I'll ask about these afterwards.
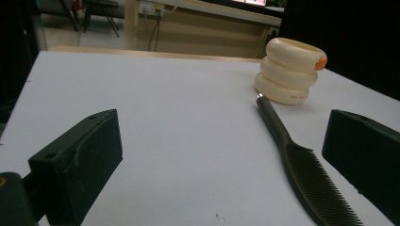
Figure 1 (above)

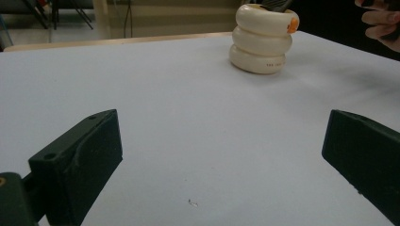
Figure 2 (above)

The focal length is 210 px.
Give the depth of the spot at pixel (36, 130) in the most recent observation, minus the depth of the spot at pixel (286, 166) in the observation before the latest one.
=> -3.2 centimetres
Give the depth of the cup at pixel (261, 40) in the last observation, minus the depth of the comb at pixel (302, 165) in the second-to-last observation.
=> 9.6 centimetres
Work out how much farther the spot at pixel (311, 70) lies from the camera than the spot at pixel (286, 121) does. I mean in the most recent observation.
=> 15.2 centimetres
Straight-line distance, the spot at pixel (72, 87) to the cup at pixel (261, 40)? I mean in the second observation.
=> 28.1 centimetres
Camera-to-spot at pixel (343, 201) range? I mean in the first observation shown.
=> 19.6 centimetres
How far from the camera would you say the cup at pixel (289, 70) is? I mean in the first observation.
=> 34.0 centimetres
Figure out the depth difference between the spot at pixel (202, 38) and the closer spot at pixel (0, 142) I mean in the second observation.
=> 33.1 centimetres
